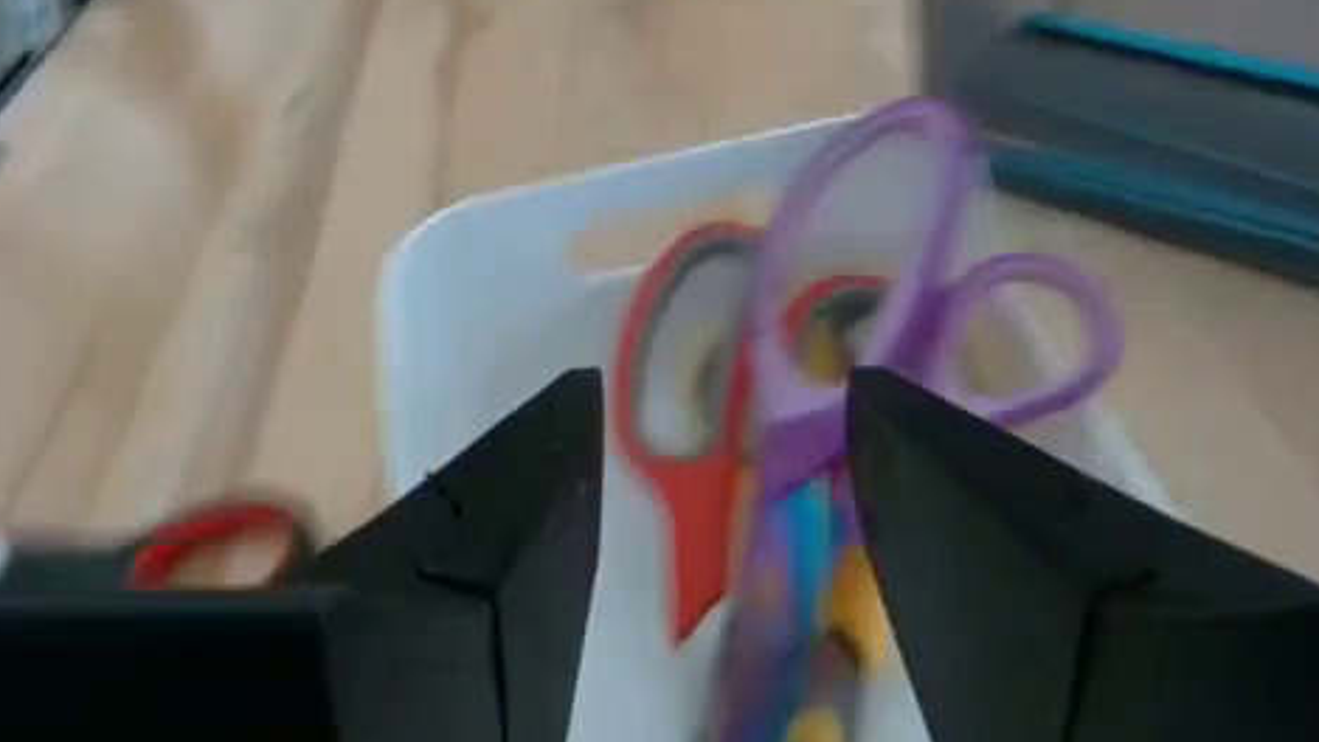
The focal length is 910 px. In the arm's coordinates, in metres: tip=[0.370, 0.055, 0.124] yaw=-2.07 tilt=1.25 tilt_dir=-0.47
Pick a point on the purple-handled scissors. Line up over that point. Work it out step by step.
Purple-handled scissors: at (794, 462)
Where the gripper would land: below the image
Error right in the image ~ 0.014 m
Error up in the image ~ 0.034 m
Image right, in the arm's axes = (cos(yaw), sin(yaw)) = (cos(-2.07), sin(-2.07)) = (-0.479, -0.878)
Image up, in the arm's axes = (-sin(yaw), cos(yaw)) = (0.878, -0.479)
Move = error right * image right + error up * image up = 0.014 * (-0.479, -0.878) + 0.034 * (0.878, -0.479) = (0.023, -0.029) m
Goal = tip + move = (0.370, 0.055) + (0.023, -0.029) = (0.393, 0.026) m
Distance to move = sqrt(0.023**2 + (-0.029)**2) = 0.037 m
Lined up before the move (within 0.02 m)? 0.037 >= 0.02, so no
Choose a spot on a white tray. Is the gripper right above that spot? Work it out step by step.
White tray: at (502, 316)
Where the gripper would land: below the image
Error right in the image ~ -0.050 m
Error up in the image ~ 0.085 m
Image right, in the arm's axes = (cos(yaw), sin(yaw)) = (cos(-2.07), sin(-2.07)) = (-0.479, -0.878)
Image up, in the arm's axes = (-sin(yaw), cos(yaw)) = (0.878, -0.479)
Move = error right * image right + error up * image up = -0.050 * (-0.479, -0.878) + 0.085 * (0.878, -0.479) = (0.099, 0.003) m
Goal = tip + move = (0.370, 0.055) + (0.099, 0.003) = (0.469, 0.058) m
Distance to move = sqrt(0.099**2 + 0.003**2) = 0.099 m
Lined up (within 0.02 m)? 0.099 >= 0.02, so no
